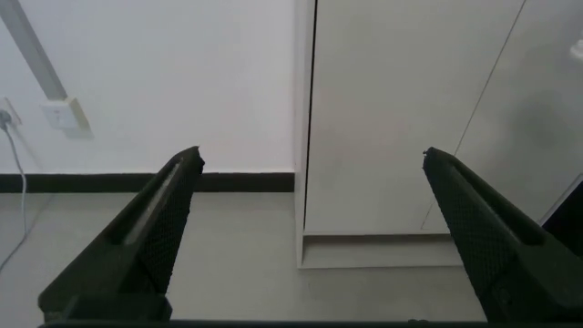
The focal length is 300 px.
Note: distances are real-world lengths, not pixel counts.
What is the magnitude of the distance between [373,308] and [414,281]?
4.51 inches

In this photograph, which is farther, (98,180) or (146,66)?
(98,180)

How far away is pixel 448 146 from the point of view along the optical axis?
1.414ft

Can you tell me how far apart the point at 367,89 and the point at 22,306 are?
745 millimetres

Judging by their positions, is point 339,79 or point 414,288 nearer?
point 339,79

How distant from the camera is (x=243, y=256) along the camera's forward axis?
0.646 meters

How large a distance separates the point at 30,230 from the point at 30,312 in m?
0.221

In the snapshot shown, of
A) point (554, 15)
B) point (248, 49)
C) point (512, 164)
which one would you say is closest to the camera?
point (554, 15)

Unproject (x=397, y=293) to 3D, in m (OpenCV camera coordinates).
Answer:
(0.222, 0.256, 0.593)

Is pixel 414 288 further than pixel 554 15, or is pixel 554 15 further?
pixel 414 288

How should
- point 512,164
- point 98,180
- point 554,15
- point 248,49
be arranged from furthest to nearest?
point 98,180 > point 248,49 > point 512,164 > point 554,15

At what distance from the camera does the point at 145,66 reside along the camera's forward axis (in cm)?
59.5

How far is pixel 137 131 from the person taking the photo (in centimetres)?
68.3

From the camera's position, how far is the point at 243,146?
2.338ft

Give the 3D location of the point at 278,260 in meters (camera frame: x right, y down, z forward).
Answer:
(-0.021, 0.201, 0.642)

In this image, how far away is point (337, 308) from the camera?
22.49 inches

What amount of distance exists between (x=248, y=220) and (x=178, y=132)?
263mm

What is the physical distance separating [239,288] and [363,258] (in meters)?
0.269

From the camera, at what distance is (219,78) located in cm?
61.4

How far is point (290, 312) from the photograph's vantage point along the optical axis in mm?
563

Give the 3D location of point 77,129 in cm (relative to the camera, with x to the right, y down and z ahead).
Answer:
(-48.1, -8.6, 67.3)

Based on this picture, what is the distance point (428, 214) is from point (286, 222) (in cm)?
31.9

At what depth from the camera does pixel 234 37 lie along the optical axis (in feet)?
1.859
